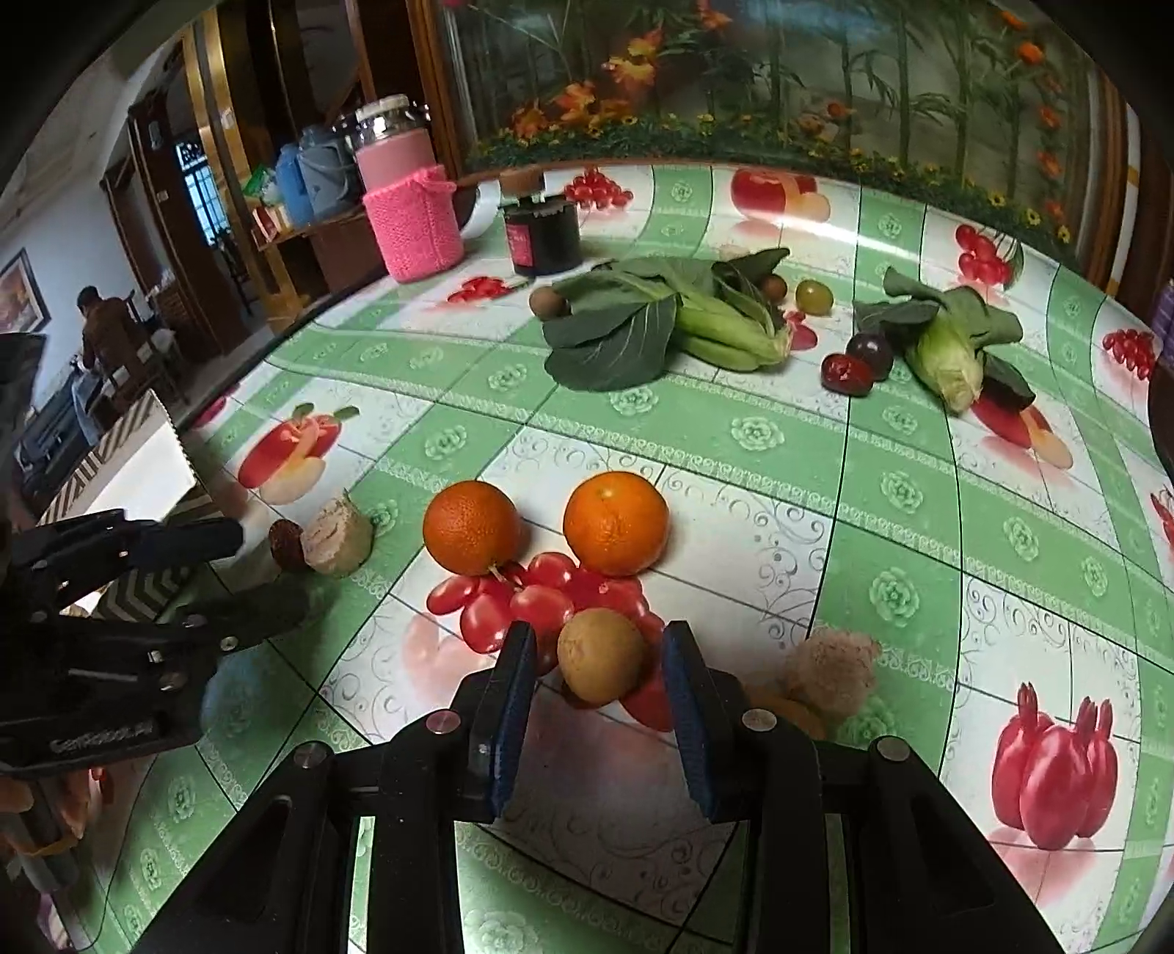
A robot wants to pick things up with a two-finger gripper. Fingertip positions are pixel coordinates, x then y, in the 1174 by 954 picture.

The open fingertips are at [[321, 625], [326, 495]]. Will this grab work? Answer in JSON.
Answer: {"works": true}

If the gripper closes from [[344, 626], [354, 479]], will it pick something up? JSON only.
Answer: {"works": true}

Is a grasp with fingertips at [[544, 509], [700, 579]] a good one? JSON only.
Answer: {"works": true}

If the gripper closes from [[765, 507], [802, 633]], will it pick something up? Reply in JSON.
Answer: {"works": false, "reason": "misses"}

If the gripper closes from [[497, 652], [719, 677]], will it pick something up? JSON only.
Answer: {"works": true}

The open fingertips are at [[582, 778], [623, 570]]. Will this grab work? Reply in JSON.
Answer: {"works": false, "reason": "blocked"}

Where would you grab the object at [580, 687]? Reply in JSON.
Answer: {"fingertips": [[528, 683], [685, 645]]}

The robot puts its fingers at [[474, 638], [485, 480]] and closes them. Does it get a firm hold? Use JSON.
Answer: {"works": true}

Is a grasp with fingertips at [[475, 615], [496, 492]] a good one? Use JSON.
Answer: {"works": true}

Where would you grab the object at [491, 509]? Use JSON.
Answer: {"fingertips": [[415, 526], [555, 580]]}

